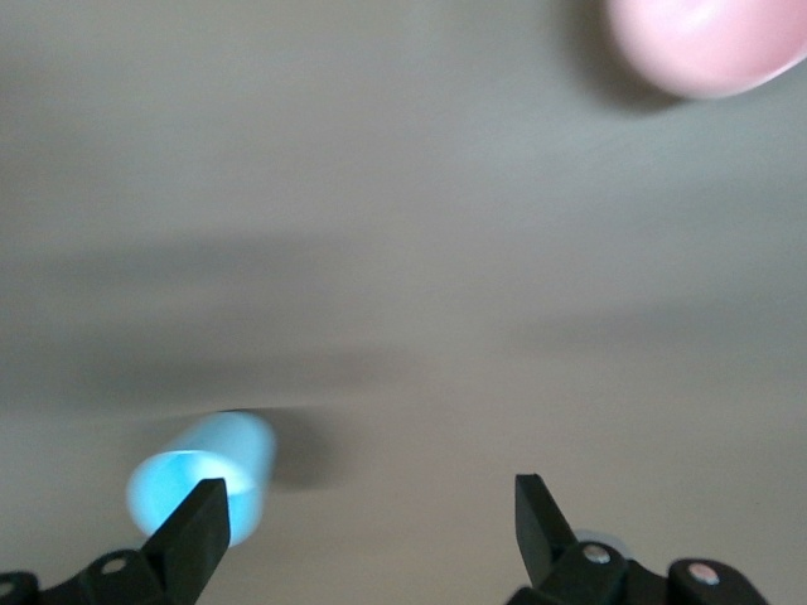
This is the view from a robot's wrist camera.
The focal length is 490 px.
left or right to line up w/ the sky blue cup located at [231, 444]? Left
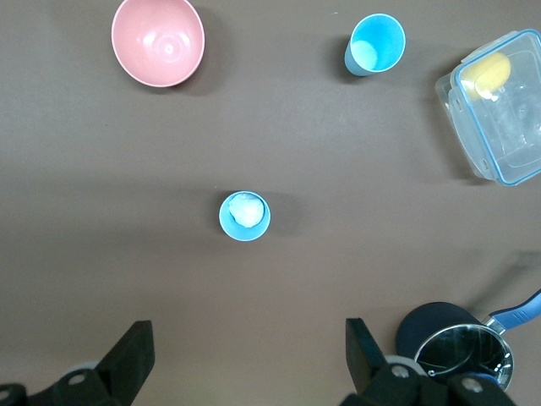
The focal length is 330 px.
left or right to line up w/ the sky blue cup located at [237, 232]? Left
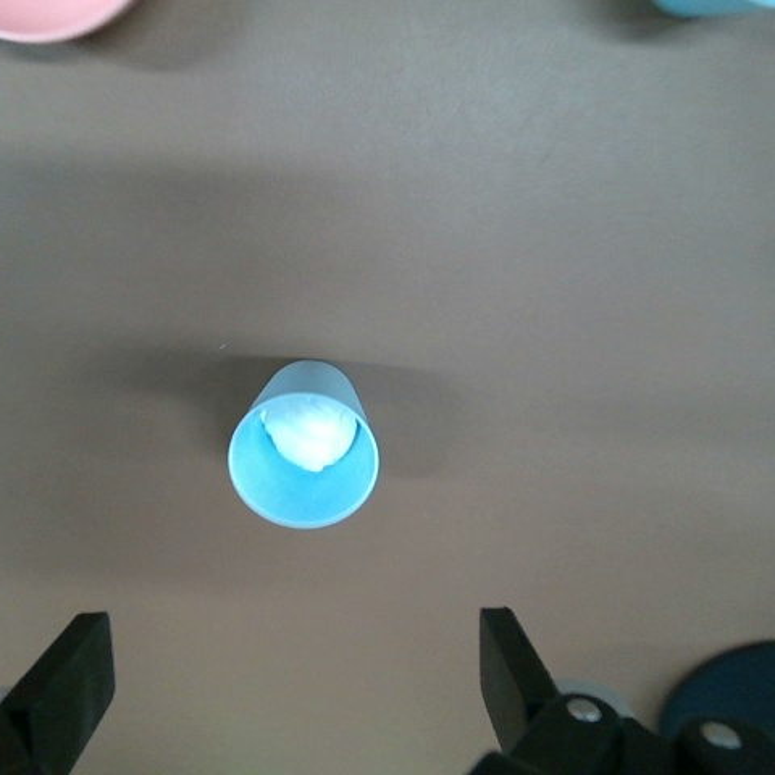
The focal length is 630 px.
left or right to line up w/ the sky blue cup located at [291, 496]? Left
